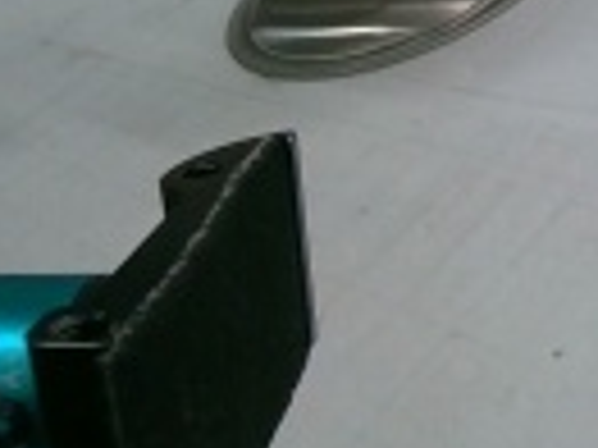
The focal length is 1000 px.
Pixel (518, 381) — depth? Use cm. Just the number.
21.8

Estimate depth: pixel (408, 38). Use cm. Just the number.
35.0

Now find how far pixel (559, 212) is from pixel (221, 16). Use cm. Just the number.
23.3

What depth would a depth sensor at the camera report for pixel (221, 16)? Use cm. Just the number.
44.5

